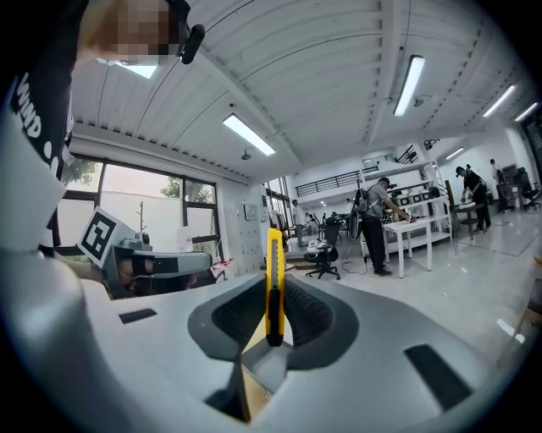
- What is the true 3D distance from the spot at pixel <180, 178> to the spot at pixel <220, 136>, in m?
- About 1.470 meters.
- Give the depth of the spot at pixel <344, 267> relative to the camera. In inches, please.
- About 94.3 inches.
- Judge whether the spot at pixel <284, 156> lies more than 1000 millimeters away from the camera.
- Yes.
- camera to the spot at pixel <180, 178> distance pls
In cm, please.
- About 267.3 centimeters.
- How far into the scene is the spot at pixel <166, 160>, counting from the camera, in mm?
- About 2113 millimeters.
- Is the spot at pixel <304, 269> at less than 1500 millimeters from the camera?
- No.
